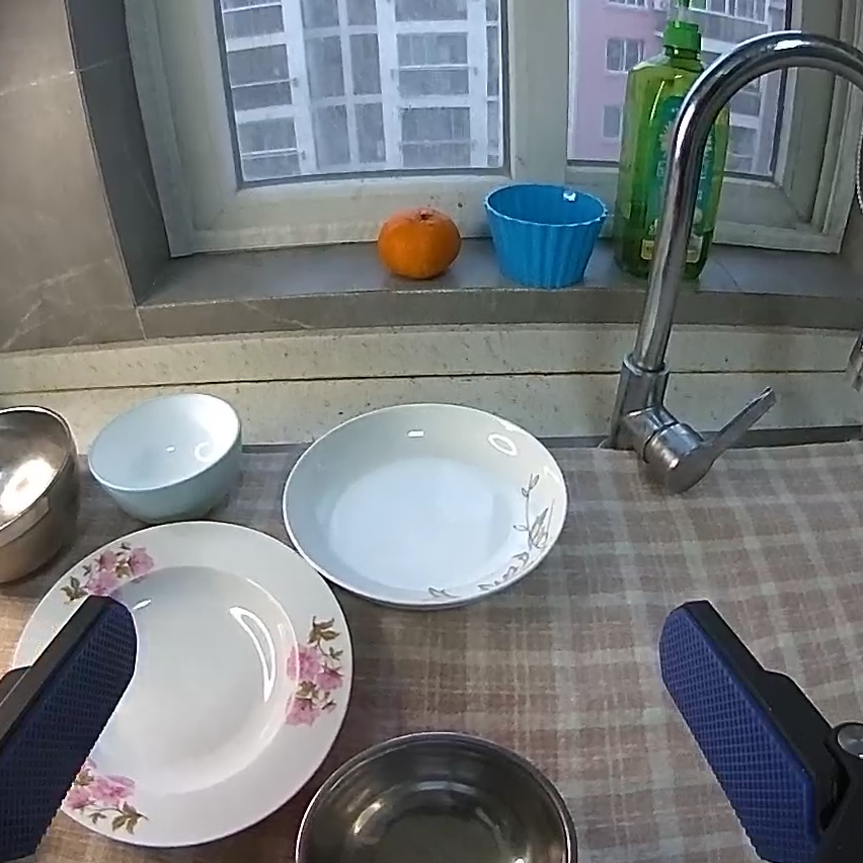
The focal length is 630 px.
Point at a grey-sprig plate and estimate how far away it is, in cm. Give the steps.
Location: (425, 503)
Endpoints: (281, 506), (567, 506)
Size in the image = 567 - 281 = 286 px
Physical size: about 18.3 cm
Depth = focal length * physical size / size in the image = 630 * 18.3 / 286 = 40.3 cm
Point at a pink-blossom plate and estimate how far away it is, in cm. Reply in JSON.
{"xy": [201, 671], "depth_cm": 32.7}
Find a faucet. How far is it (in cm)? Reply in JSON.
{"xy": [668, 244], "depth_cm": 35.8}
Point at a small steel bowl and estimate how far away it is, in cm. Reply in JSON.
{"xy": [436, 858], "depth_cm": 23.1}
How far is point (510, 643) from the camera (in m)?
0.340
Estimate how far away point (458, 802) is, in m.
0.244
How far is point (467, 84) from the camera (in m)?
0.569
